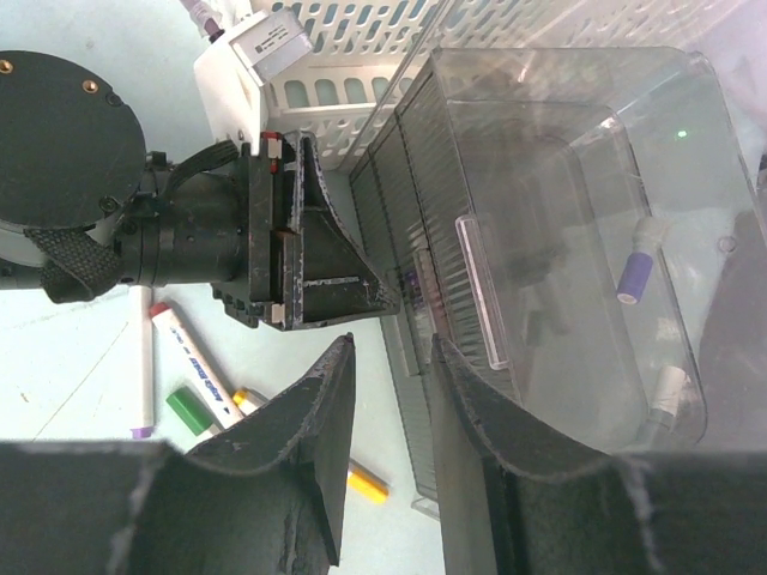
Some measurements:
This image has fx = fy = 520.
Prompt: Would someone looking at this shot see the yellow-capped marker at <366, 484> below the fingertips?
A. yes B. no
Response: A.

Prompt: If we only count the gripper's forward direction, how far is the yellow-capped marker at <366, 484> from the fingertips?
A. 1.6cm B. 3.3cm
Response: B.

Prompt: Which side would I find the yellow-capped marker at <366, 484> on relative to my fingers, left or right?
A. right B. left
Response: B.

